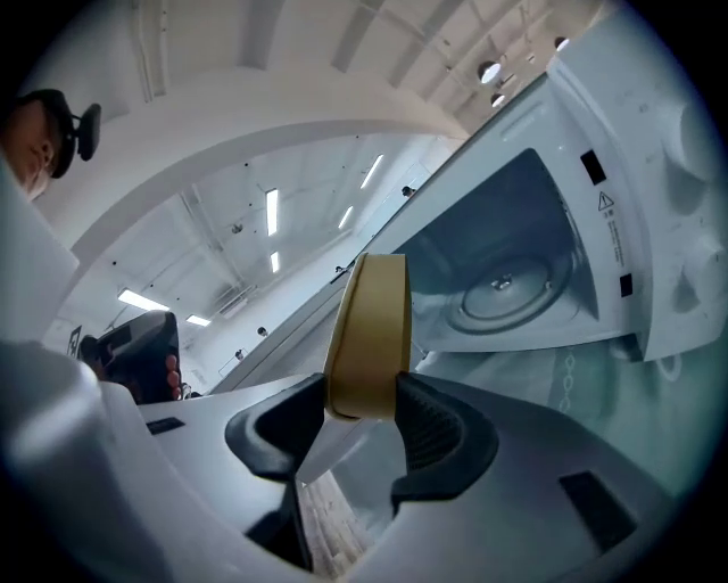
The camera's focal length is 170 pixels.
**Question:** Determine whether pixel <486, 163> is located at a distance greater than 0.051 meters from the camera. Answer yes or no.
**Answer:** Yes.

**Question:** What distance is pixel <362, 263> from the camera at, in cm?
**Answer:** 13.2 centimeters.

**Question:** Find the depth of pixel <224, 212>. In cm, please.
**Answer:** 267.1 centimeters.

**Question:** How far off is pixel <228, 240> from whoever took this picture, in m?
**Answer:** 3.298 meters.

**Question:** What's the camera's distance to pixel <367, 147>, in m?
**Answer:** 4.177 meters.

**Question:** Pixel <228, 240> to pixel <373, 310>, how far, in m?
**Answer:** 4.559 meters.

